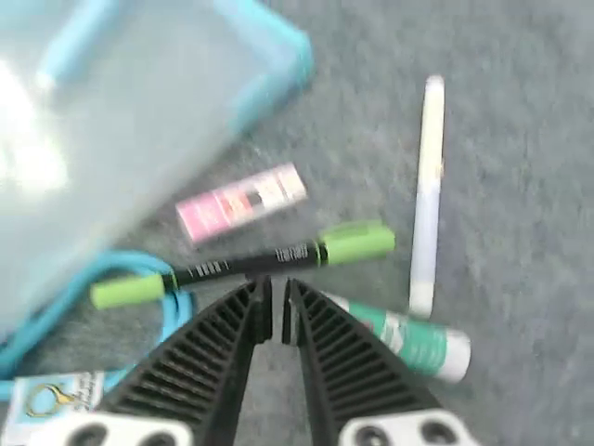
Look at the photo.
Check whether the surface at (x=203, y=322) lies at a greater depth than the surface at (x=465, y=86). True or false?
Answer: false
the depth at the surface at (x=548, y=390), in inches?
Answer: 8.5 inches
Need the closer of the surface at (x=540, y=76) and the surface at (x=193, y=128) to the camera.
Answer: the surface at (x=193, y=128)
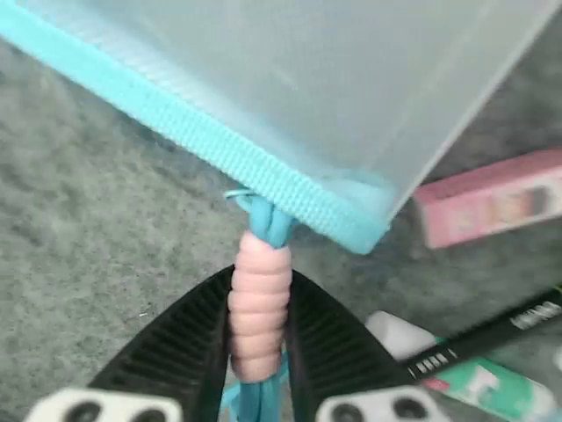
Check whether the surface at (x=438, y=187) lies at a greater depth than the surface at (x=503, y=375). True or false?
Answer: false
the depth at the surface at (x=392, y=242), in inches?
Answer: 5.7 inches
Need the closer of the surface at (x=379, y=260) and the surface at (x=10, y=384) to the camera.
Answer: the surface at (x=379, y=260)
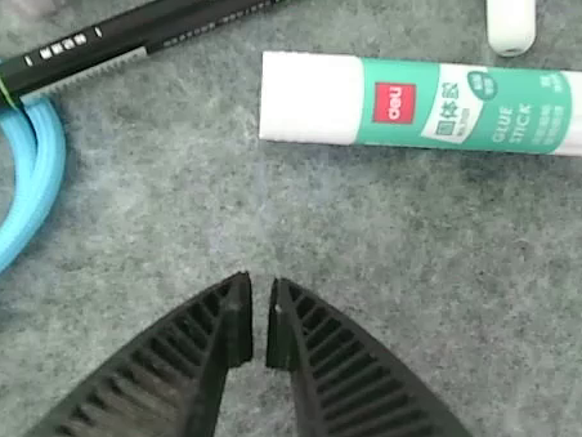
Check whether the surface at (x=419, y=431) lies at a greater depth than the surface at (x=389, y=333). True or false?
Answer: false
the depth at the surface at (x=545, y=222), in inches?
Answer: 5.7 inches
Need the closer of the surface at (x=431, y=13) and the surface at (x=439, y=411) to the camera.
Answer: the surface at (x=439, y=411)
